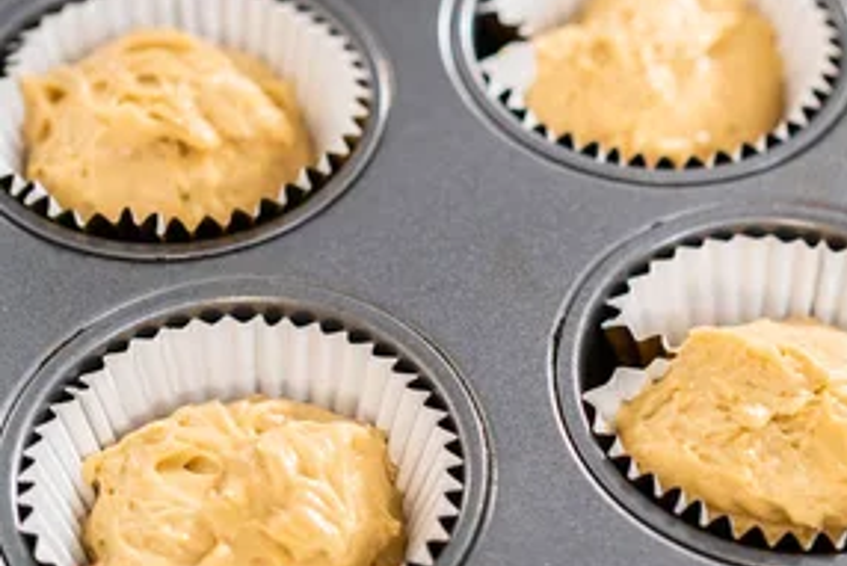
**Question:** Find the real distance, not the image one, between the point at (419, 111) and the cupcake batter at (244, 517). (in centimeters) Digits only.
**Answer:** 8.9

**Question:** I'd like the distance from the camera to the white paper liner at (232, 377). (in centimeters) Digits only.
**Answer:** 49.3

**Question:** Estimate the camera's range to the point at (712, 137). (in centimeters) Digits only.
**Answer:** 54.0

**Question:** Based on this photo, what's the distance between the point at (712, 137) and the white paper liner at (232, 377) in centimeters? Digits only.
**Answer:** 10.0

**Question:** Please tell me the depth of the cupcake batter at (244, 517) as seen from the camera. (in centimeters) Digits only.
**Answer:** 46.6

